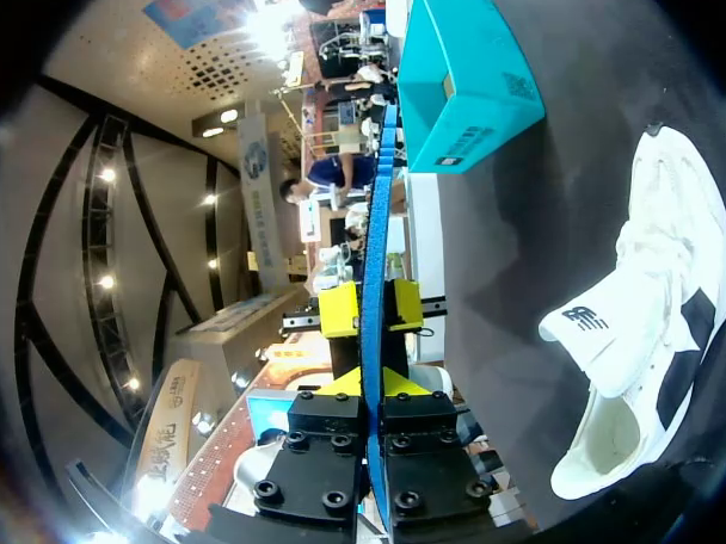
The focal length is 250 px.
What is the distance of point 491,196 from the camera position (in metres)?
0.44

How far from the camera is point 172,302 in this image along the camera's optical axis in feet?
16.16

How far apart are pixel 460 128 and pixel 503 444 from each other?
1.989 ft

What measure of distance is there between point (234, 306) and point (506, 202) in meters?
7.74

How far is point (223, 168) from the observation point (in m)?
6.43

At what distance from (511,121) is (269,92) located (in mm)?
6625

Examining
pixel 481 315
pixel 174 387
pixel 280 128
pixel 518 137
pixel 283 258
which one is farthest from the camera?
pixel 283 258

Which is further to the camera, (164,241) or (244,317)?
(244,317)

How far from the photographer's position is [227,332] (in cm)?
507.4

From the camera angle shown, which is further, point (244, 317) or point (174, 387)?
point (244, 317)

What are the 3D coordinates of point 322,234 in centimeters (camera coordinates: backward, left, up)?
(-690.5, 111.7, 104.9)

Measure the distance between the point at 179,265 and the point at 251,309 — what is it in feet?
7.78

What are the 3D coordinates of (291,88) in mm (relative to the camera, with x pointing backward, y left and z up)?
(-4616, 1721, 4334)

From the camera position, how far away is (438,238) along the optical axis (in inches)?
49.07

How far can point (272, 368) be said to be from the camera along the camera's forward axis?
15.243ft

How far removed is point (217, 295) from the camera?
6.66m

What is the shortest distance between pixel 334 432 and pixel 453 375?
808mm

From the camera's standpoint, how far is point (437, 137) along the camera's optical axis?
358mm

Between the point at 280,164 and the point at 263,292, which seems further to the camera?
the point at 263,292

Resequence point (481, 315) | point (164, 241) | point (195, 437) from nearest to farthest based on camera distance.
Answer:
1. point (481, 315)
2. point (195, 437)
3. point (164, 241)

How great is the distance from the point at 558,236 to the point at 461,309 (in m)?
0.45

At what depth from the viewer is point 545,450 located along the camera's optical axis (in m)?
0.24

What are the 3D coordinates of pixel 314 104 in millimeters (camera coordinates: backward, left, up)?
(-5282, 1266, 4264)
